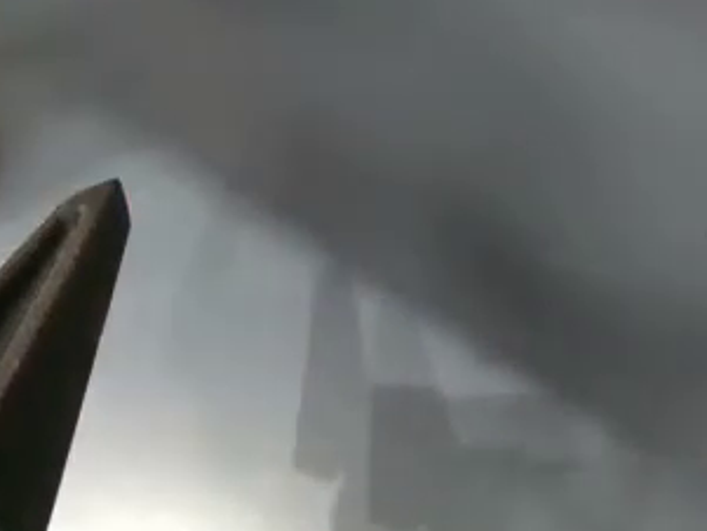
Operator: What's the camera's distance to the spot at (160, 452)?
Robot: 0.254 meters
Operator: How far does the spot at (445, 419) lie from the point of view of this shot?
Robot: 0.258 meters
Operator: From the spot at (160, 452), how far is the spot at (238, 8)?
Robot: 0.185 meters
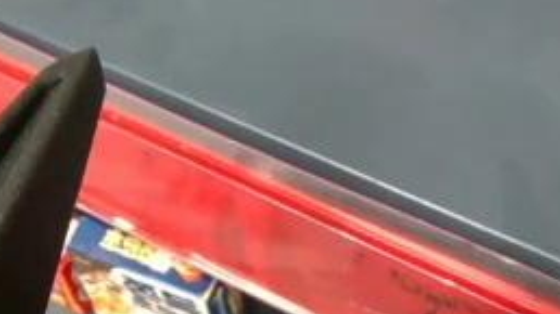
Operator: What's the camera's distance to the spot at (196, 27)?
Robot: 0.216 meters
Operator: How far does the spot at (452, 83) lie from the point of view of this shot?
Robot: 0.202 meters
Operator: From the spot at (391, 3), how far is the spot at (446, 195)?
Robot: 0.071 meters
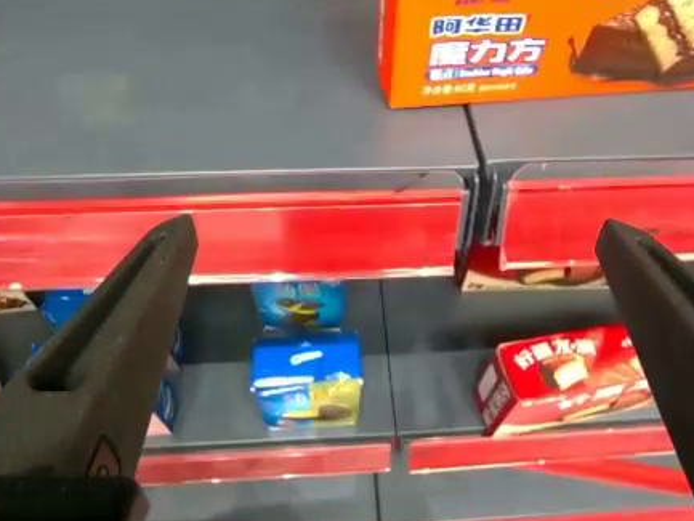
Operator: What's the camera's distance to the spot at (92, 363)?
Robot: 0.083 meters
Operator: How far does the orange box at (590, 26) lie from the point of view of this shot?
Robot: 0.214 meters
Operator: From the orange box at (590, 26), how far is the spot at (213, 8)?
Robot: 0.192 meters
